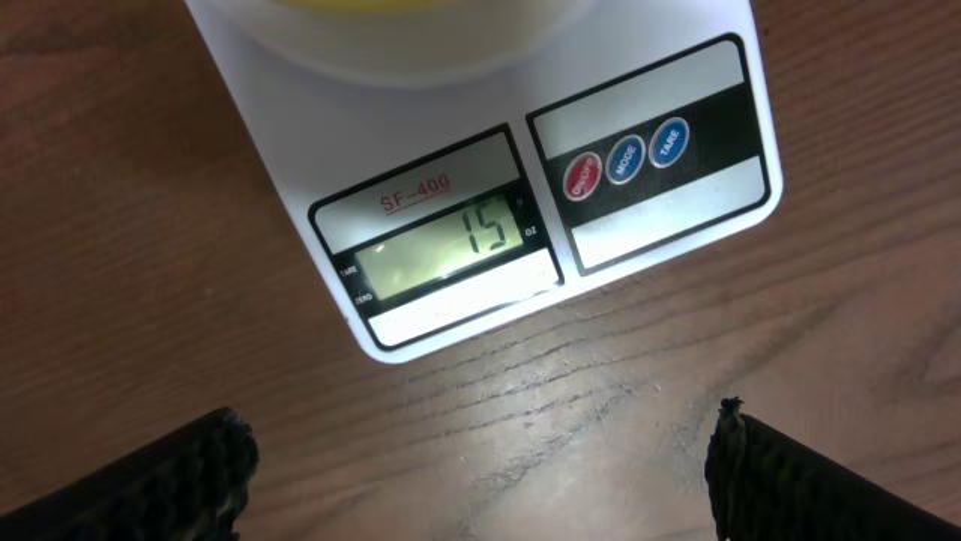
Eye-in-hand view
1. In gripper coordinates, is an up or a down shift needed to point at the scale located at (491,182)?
up
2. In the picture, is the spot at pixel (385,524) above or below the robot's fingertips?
Below.
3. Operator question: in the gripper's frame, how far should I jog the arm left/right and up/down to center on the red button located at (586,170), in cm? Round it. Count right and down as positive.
(+3, -3)
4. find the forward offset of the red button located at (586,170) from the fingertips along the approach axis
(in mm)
81
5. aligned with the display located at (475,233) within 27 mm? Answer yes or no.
Yes.
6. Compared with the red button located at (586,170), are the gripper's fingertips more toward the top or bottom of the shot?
Bottom.
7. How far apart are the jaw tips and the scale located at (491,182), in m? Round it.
0.08
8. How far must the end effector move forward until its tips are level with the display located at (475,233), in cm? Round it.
8
